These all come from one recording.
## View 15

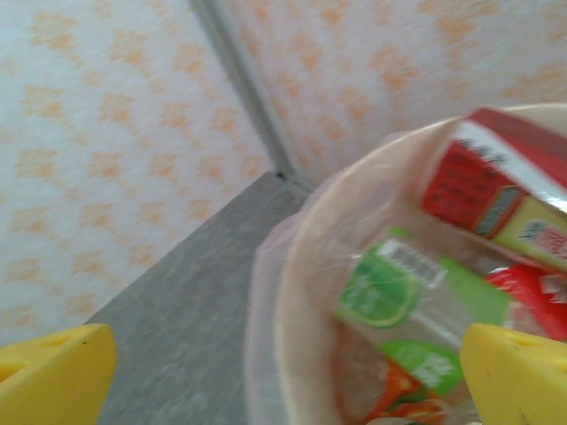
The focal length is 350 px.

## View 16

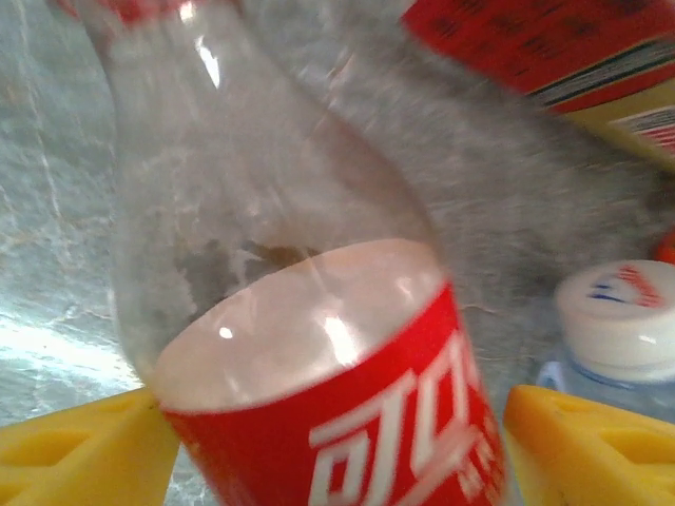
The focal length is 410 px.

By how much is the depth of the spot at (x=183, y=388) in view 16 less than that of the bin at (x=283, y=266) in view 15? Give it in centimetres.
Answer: 13.2 cm
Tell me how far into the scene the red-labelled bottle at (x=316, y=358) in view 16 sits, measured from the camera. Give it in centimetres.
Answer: 6.7 cm
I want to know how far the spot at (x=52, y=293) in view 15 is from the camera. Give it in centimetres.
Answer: 61.3 cm
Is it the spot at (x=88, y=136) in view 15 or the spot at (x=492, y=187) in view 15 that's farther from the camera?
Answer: The spot at (x=88, y=136) in view 15
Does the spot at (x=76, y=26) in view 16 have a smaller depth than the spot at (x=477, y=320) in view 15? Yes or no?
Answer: Yes
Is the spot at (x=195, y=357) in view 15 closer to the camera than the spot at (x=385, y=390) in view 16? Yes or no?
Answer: No
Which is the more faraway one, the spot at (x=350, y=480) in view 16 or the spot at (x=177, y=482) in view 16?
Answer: The spot at (x=177, y=482) in view 16
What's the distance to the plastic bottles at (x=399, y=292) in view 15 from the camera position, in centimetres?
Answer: 18.5 cm
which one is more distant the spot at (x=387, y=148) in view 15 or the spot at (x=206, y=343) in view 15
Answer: The spot at (x=206, y=343) in view 15
